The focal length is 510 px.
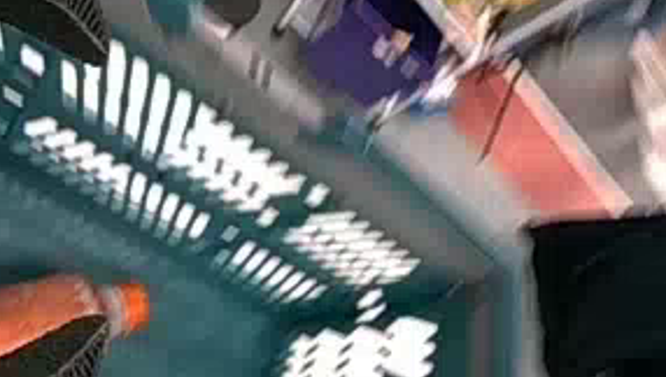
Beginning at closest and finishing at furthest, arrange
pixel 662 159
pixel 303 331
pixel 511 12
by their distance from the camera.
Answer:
1. pixel 303 331
2. pixel 511 12
3. pixel 662 159

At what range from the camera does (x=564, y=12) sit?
5.339ft

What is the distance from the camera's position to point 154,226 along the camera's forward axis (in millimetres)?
403

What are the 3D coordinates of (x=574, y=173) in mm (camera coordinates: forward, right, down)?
(3302, 1540, -97)

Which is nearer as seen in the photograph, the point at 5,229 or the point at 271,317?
the point at 5,229

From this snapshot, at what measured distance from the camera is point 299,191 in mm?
311

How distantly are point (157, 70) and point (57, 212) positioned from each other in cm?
19.8

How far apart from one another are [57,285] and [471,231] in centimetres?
27.0

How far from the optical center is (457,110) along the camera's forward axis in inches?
105.22

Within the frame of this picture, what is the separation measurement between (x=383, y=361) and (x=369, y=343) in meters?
0.026

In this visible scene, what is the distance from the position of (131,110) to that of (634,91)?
544.1cm

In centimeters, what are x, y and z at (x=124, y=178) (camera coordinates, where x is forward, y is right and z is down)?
(34.8, -14.7, -0.7)

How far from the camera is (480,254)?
0.324 m

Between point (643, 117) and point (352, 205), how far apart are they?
5.410m

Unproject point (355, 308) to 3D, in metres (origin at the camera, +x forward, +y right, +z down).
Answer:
(0.433, 0.018, 0.103)

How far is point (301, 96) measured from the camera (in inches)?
10.18

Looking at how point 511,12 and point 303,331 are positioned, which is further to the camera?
point 511,12

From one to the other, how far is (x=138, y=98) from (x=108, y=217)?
0.550 ft

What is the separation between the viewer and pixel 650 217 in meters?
2.123

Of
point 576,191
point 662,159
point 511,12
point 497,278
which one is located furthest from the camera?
point 662,159

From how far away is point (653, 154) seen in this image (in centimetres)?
472.7

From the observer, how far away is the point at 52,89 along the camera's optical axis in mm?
283

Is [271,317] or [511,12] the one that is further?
[511,12]
